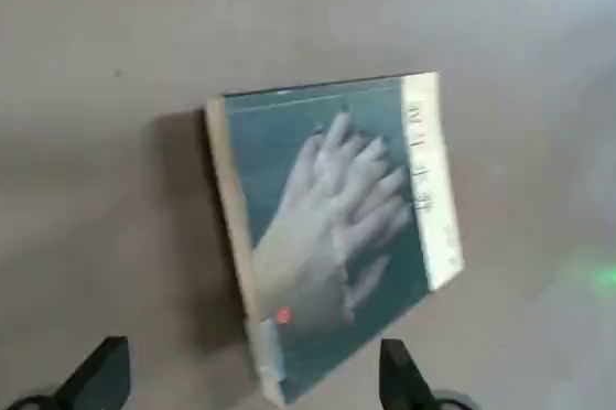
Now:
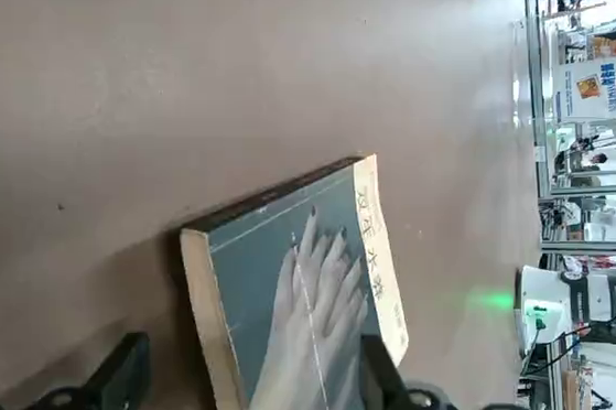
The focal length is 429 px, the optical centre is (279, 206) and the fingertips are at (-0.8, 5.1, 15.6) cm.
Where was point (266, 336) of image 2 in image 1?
[277, 197]
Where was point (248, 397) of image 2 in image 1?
[255, 239]
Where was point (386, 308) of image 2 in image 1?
[434, 224]
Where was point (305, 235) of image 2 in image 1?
[334, 127]
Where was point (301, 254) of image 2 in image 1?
[327, 142]
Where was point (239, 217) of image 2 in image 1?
[258, 93]
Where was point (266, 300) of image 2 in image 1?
[281, 169]
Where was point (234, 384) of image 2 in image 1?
[242, 225]
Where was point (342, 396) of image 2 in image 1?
[365, 284]
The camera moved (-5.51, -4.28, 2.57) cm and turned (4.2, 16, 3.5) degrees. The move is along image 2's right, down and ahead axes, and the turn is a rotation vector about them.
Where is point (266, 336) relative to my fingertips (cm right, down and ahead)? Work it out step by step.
In image 1: (277, 197)
Lens distortion: small
With the camera's turn undone = (277, 197) rotated by (-4.2, -16, -3.5) degrees = (154, 233)
Disparity in x = 154 - 266 = -112 px
Pixels from centre = 154 - 279 = -125 px
Depth = (focal length × move right - pixels from centre × move ahead) / disparity = (429 × (-5.51) - (-125) × 2.57) / (-112) = (-2363.79 - (-321.25)) / (-112) = -2042.54 / (-112) = 18.2 cm
Right of the camera = (x - centre x) × depth / focal length = (266 - 279) × 18.2 / 429 = -0.6 cm
Down from the camera = (y - centre y) × depth / focal length = (336 - 206) × 18.2 / 429 = 5.5 cm
Offset = (right, down, depth) - fingertips = (-0.6, 5.5, 18.2) - (-0.8, 5.1, 15.6) = (0.2, 0.4, 2.6) cm
Between the fingers? no
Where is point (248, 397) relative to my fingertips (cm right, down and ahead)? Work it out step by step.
In image 1: (255, 239)
Lens distortion: small
With the camera's turn undone = (255, 239) rotated by (-4.2, -16, -3.5) degrees = (132, 279)
Disparity in y = 279 - 397 = -118 px
Pixels from centre = 279 - 206 = 73 px
Depth = (focal length × move down - pixels from centre × move ahead) / disparity = (429 × (-4.28) - 73 × 2.57) / (-118) = (-1836.12 - 187.61) / (-118) = -2023.73 / (-118) = 17.2 cm
Right of the camera = (x - centre x) × depth / focal length = (248 - 279) × 17.2 / 429 = -1.2 cm
Down from the camera = (y - centre y) × depth / focal length = (397 - 206) × 17.2 / 429 = 7.7 cm
Offset = (right, down, depth) - fingertips = (-1.2, 7.7, 17.2) - (-0.8, 5.1, 15.6) = (-0.4, 2.6, 1.6) cm
Between the fingers? no
